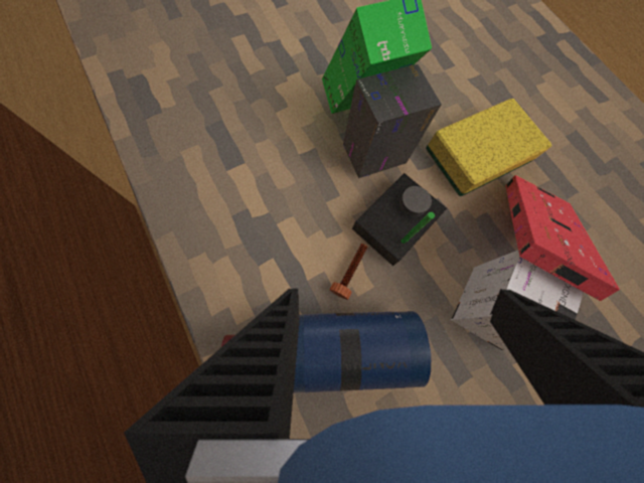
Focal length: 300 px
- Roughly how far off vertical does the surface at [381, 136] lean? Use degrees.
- About 0°.
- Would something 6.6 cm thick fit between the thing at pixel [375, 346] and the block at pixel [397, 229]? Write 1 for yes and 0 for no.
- 0
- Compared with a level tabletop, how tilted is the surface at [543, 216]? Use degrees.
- About 33°.
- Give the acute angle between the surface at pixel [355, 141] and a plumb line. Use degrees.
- About 0°.
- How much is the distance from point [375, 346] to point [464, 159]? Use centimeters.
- About 20.7 cm.
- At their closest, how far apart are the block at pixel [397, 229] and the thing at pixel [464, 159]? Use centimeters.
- About 3.5 cm.
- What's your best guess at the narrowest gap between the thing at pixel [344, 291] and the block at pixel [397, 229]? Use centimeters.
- About 0.6 cm.
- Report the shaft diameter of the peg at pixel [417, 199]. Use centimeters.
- About 2.7 cm.
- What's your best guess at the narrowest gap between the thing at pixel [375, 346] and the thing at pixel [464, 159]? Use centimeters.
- About 14.3 cm.
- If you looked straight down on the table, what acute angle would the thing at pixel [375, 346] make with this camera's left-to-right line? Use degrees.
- About 2°.
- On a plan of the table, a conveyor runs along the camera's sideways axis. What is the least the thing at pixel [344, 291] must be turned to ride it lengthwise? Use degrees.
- About 61°.
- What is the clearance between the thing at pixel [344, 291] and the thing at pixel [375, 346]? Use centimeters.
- About 1.6 cm.
